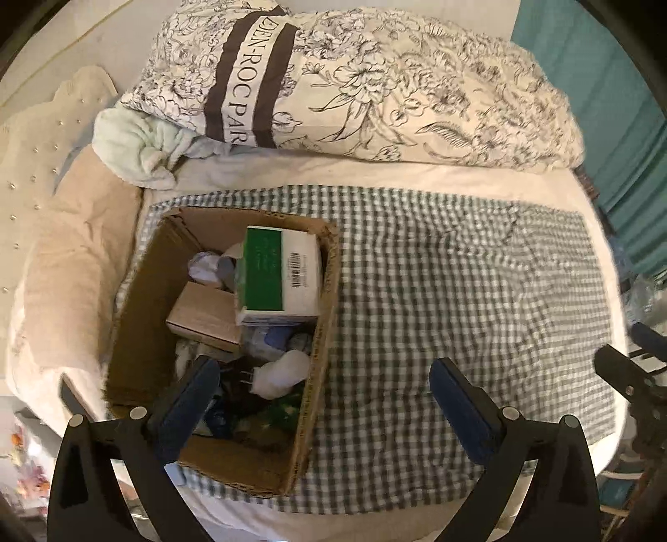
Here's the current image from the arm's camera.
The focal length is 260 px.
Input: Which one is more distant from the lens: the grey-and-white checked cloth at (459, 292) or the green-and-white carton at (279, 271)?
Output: grey-and-white checked cloth
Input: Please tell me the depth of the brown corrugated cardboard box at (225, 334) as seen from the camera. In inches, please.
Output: 10.9
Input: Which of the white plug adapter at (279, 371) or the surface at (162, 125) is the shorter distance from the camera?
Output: white plug adapter at (279, 371)
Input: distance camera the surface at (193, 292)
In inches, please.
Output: 12.1
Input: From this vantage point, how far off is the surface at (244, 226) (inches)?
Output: 11.0
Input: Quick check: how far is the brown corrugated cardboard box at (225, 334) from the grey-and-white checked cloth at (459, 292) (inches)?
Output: 13.4
